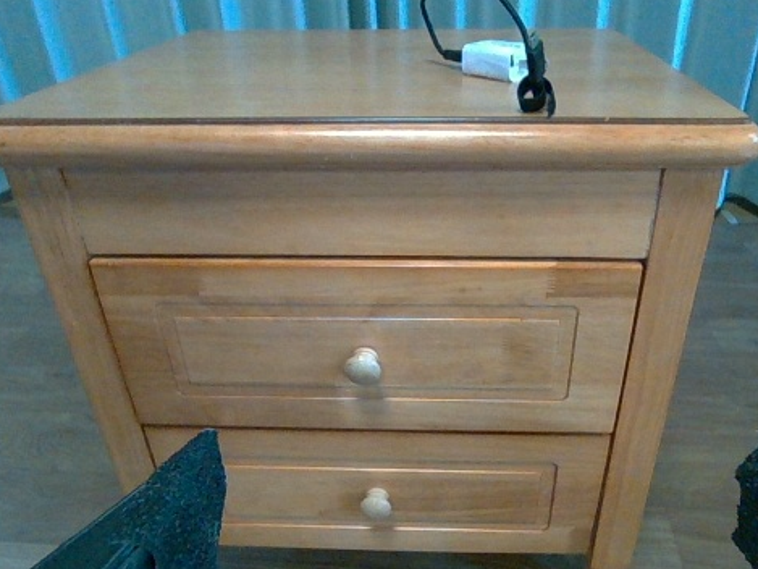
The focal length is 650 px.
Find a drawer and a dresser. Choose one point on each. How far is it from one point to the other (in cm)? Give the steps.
Drawer: at (466, 345), depth ≈ 45.2 cm
Dresser: at (315, 248), depth ≈ 42.2 cm
Difference across the image ≈ 12.0 cm
Depth difference = 45.2 − 42.2 = 3.0 cm
Straight-line distance = √(difference across the image² + depth difference²) = √(12.0² + 3.0²) = 12.4 cm
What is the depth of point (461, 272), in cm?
42.1
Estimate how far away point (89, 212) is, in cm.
41.6
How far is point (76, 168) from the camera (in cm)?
39.8
